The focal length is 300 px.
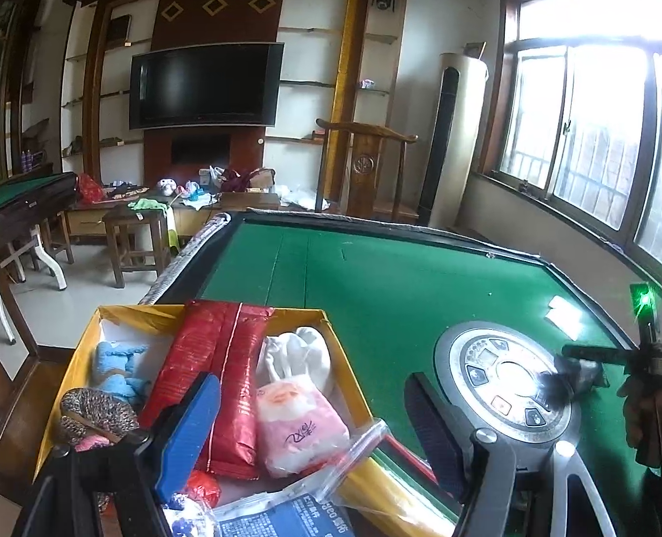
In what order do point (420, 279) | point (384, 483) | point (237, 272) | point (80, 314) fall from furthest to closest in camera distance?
point (80, 314) > point (420, 279) > point (237, 272) > point (384, 483)

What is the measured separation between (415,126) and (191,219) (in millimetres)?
1808

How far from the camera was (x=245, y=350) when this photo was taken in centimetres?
21.5

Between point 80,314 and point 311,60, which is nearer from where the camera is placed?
point 80,314

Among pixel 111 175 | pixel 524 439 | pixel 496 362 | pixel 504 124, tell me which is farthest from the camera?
pixel 111 175

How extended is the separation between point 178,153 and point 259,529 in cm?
262.3

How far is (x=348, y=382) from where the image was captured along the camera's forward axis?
0.722 ft

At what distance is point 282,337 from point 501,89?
8.010 ft

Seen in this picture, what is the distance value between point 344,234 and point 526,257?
52.4cm

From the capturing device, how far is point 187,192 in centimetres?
208.8

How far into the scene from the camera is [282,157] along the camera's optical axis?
2.299m

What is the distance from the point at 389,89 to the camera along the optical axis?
1.972 meters

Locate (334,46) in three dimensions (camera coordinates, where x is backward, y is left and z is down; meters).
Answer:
(-1.861, -0.063, -1.741)

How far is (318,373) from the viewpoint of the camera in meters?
0.229

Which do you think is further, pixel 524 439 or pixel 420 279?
pixel 420 279

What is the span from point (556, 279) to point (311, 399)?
75.3 cm

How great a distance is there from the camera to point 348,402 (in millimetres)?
211

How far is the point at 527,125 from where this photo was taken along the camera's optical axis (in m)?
1.626

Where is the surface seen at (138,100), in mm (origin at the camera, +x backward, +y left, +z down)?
(-1783, 1508, -1420)

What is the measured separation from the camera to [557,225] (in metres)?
1.285

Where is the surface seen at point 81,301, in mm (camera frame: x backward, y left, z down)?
(-1333, 1496, 158)

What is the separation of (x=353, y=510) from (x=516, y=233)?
1.920 meters

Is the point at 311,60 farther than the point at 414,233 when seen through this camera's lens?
Yes
